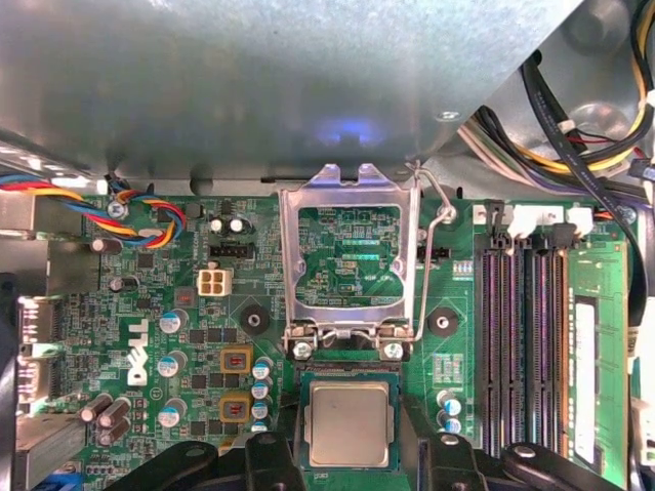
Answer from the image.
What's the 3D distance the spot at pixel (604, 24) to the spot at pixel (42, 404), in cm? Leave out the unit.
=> 28.9
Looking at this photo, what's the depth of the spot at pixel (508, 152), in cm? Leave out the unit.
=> 15.3
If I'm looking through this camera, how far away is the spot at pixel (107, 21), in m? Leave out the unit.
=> 0.061
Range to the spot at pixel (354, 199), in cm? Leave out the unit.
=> 14.0
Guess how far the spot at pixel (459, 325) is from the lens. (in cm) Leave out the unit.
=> 16.3
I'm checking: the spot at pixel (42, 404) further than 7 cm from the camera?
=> yes
